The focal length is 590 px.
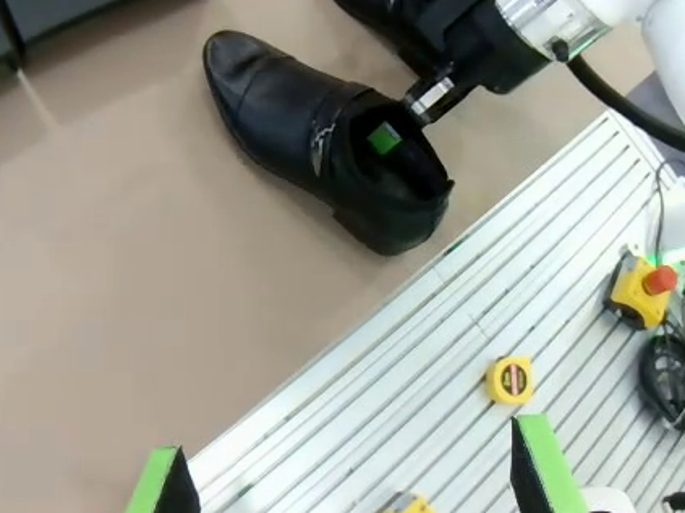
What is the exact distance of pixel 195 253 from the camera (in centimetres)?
50.4

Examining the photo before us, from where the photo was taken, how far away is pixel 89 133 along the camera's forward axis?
50.3cm

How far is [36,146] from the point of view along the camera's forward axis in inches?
19.04

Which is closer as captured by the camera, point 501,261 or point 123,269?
point 123,269

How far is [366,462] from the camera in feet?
2.08

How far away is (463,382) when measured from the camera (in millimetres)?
700

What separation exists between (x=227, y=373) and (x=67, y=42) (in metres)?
0.36

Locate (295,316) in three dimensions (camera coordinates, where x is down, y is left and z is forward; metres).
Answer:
(0.053, 0.041, 0.515)

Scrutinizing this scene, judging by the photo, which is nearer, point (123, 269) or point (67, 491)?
point (67, 491)

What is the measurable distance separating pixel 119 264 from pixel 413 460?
39.6 cm

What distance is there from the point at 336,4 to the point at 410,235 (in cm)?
31.1

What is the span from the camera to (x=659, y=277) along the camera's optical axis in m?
0.73

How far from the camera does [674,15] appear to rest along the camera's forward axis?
1.083 ft

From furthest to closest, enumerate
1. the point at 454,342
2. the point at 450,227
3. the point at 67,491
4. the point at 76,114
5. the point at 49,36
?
the point at 454,342
the point at 450,227
the point at 76,114
the point at 49,36
the point at 67,491

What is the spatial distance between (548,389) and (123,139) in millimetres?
596

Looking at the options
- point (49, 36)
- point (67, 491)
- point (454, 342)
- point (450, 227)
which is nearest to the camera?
point (67, 491)

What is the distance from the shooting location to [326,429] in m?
0.63

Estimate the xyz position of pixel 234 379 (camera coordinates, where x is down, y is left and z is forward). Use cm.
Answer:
(10.3, 9.1, 48.1)

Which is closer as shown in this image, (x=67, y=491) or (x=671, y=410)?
(x=67, y=491)

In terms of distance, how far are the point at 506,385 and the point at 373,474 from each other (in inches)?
7.83

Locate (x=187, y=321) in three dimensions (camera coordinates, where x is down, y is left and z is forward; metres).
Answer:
(0.054, 0.131, 0.483)

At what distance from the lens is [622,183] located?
0.89m

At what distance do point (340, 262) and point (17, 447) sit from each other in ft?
1.08
